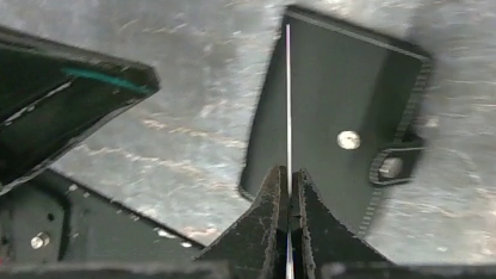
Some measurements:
[request] From the fingertips, how far forward (along the gripper axis) is the black card holder at (360, 80)? Say it as you would aloud.
[reply] eight centimetres
[request] how far is the black card holder at (360, 80) off the gripper centerline, left or right? Say it as you would aloud.
[reply] three centimetres right
